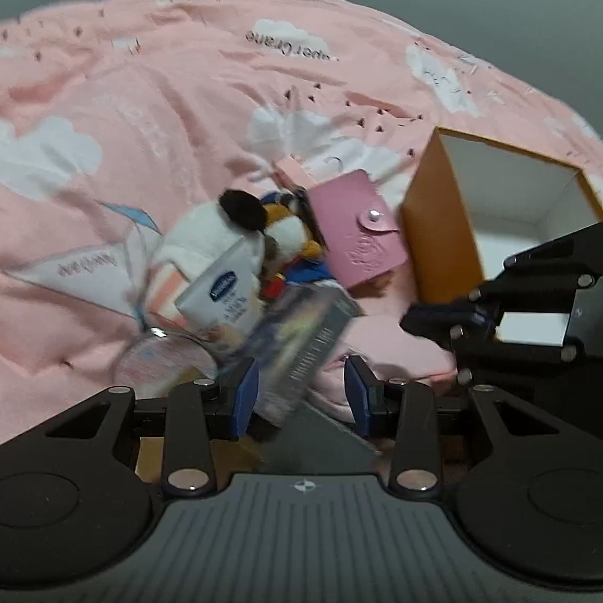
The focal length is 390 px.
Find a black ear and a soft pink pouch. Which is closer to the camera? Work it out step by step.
Black ear: pixel (245, 211), depth ≈ 26.5 cm
Soft pink pouch: pixel (360, 232), depth ≈ 35.6 cm
Depths: 26.5 < 35.6
Closer to the camera: black ear
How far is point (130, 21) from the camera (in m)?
0.476
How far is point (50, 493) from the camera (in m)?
0.048
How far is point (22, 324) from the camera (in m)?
0.160
